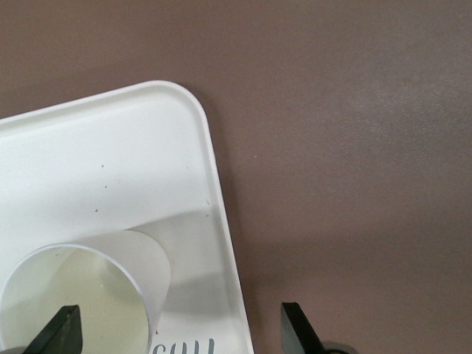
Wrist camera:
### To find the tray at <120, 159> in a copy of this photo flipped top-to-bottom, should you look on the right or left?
Left.

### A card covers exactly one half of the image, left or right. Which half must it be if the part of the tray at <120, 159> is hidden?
Left.

